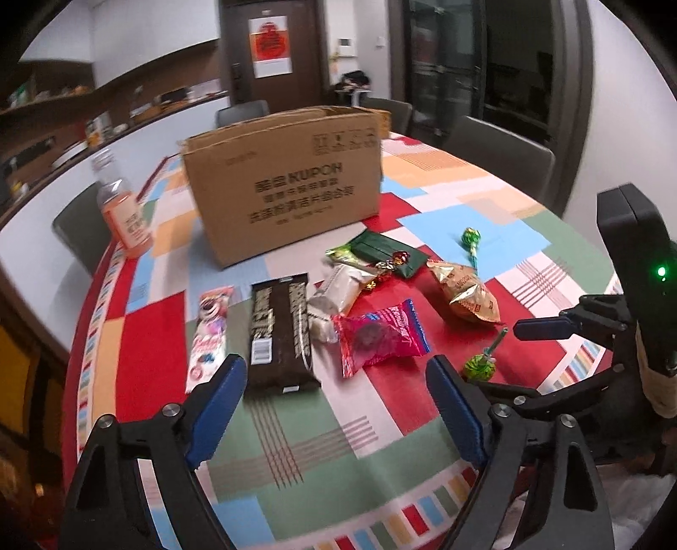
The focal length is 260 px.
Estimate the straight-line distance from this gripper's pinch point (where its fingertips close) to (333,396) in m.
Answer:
0.077

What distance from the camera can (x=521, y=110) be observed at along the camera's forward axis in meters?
2.007

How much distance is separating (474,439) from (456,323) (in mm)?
183

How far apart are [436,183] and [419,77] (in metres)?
1.756

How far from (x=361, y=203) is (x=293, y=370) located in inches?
9.29

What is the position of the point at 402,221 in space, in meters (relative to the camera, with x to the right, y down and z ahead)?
(0.094, -0.094, 0.355)

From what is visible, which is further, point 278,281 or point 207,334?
point 278,281

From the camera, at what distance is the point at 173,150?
1.521 m

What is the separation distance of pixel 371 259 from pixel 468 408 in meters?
0.230

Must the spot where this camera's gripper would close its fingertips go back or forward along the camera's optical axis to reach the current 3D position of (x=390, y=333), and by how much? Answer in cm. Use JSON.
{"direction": "forward", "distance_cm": 6.6}

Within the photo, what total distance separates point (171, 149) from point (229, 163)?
6.462ft

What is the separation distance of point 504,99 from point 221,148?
3.770m

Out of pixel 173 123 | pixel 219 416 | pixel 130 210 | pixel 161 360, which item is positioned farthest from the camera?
pixel 173 123

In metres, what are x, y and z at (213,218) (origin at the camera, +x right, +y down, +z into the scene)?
(-0.132, -0.075, 0.251)

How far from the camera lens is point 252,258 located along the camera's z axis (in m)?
0.314

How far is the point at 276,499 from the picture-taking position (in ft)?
0.435

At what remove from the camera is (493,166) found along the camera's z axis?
1.904 ft

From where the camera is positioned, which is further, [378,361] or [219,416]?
[378,361]

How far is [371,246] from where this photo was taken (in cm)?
30.2

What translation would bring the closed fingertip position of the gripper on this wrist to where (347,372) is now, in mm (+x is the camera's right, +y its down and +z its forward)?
(9, 30, 60)

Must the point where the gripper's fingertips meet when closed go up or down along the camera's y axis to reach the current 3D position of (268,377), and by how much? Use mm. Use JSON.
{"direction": "down", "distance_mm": 34}

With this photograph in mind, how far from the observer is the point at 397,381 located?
19.5cm

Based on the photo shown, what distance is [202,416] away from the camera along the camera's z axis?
71 millimetres

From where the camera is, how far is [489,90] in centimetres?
224.5

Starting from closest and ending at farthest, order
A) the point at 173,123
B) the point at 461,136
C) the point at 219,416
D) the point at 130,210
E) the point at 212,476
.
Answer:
the point at 219,416 → the point at 212,476 → the point at 130,210 → the point at 461,136 → the point at 173,123

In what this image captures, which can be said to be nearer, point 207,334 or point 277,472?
point 277,472

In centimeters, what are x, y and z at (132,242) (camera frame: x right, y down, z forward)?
(-33.9, -7.6, 33.2)
